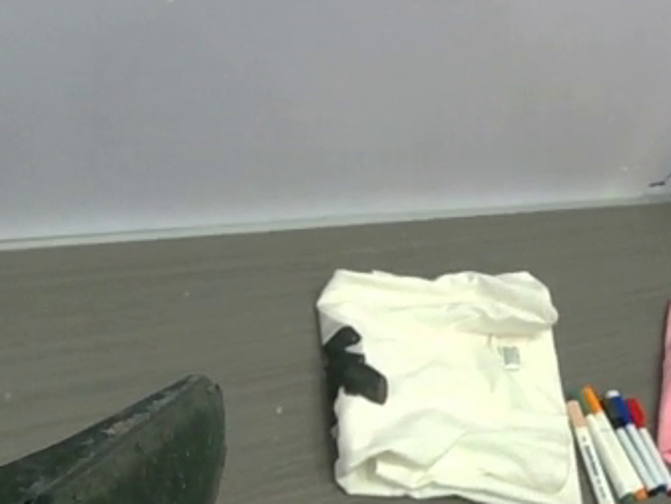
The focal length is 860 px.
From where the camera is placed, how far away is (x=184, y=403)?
0.439ft

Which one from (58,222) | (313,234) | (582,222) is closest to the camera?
(58,222)

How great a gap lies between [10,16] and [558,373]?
1.795 ft

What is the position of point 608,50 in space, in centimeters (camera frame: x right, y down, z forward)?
(29.2, -21.6, 89.4)

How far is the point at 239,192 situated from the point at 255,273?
3.44 inches

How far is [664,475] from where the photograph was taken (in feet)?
2.449

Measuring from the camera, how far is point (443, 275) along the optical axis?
820 millimetres

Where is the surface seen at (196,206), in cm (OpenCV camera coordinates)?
(-12.8, -4.3, 86.2)

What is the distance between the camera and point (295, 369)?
30.04 inches

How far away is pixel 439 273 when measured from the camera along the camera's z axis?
0.891 m

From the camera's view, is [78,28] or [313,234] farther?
[313,234]

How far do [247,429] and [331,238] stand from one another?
0.813ft

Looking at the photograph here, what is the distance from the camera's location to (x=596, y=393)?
816 millimetres

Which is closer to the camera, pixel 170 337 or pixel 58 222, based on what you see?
pixel 170 337

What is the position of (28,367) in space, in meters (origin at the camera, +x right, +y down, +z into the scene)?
(-0.232, 0.091, 0.716)

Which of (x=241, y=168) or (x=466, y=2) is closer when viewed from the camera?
(x=466, y=2)

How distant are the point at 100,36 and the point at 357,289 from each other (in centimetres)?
29.9

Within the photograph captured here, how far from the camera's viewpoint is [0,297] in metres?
0.760

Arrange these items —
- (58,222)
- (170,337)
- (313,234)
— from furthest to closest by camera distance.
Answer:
(313,234), (58,222), (170,337)

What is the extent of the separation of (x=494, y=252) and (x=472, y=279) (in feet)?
0.439

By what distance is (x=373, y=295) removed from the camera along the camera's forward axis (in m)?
0.810

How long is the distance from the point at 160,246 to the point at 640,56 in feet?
1.777

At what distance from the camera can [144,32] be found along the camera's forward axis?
71.7 centimetres
